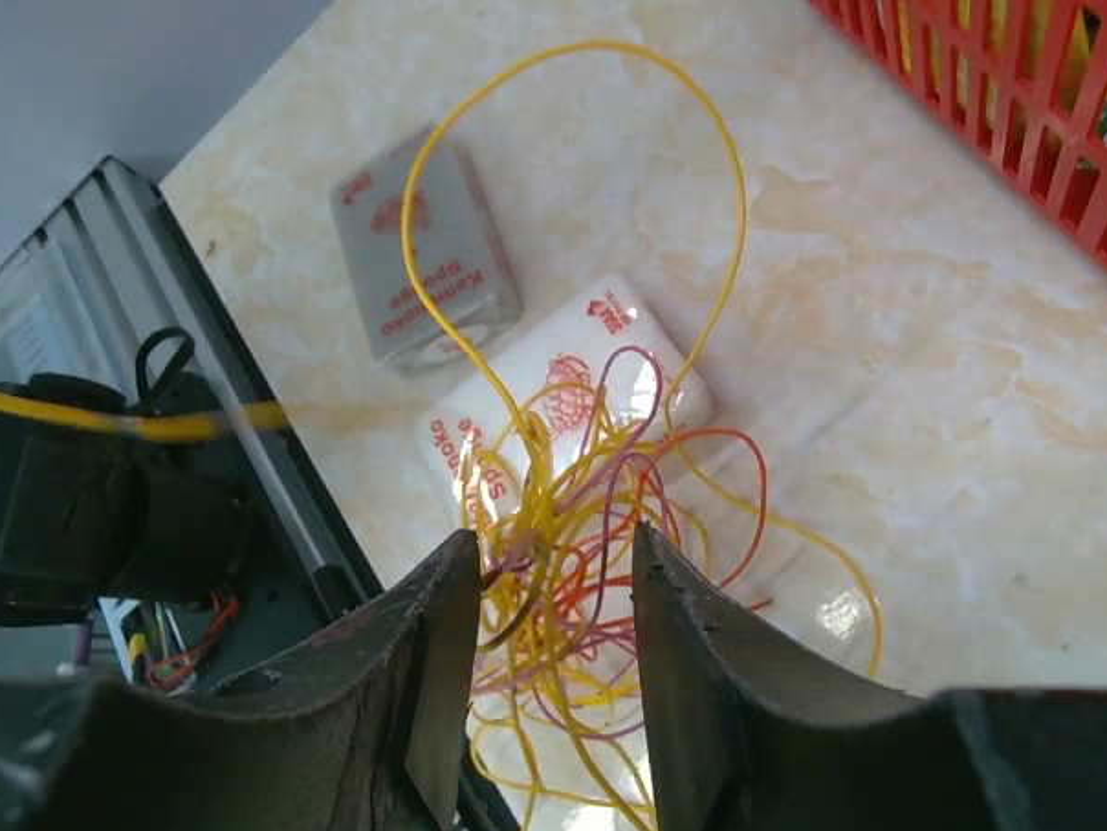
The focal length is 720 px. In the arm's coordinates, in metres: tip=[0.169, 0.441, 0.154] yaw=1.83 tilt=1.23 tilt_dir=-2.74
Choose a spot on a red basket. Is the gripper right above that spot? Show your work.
Red basket: at (1091, 188)
Where the gripper would land: (696, 611)
Gap right in the image ≈ 0.138 m
Gap up in the image ≈ 0.116 m
Image right, in the arm's axes = (cos(yaw), sin(yaw)) = (cos(1.83), sin(1.83)) = (-0.256, 0.967)
Image up, in the arm's axes = (-sin(yaw), cos(yaw)) = (-0.967, -0.256)
Move = gap right · image right + gap up · image up = 0.138 · (-0.256, 0.967) + 0.116 · (-0.967, -0.256) = (-0.148, 0.104) m
New position = tip + move = (0.169, 0.441) + (-0.148, 0.104) = (0.021, 0.545) m
Distance to move = √((-0.148)² + 0.104²) = 0.181 m
Lined up (within 0.02 m)? 0.181 ≥ 0.02, so no
